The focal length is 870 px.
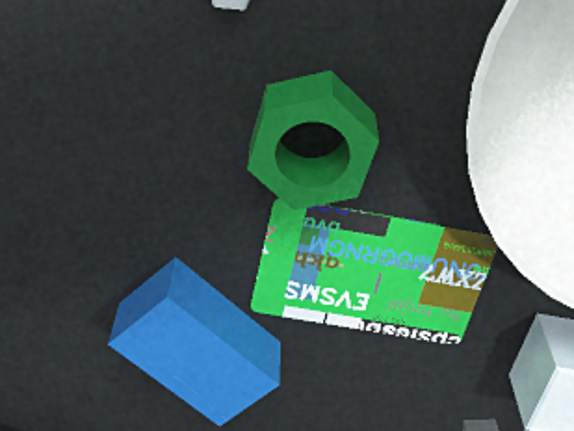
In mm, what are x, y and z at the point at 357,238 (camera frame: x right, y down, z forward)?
(26, 9, 327)

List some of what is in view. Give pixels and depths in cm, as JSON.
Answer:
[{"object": "card", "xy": [372, 272], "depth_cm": 33.5}, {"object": "nut", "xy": [322, 171], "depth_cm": 30.0}, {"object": "block", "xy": [195, 342], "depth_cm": 32.4}]

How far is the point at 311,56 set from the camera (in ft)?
0.948

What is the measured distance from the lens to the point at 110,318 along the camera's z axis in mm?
351

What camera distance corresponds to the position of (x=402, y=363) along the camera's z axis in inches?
14.21

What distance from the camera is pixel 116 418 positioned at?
0.381 m

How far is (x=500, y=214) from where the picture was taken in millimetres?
280

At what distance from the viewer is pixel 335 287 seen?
0.339 metres

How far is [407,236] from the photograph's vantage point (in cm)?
32.6

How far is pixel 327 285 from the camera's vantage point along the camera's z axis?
0.339 m
